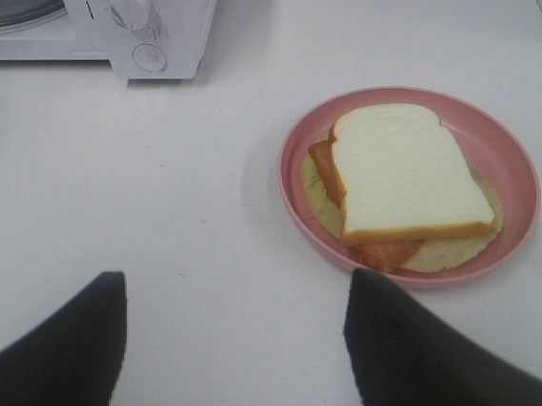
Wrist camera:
> Where is the pink plate located at (504,152) left-right relative to the gripper fingers, and how far?
Right: 9.4 inches
> Checking: how far is the pink plate located at (504,152) from my camera right now?
Approximately 16.5 inches
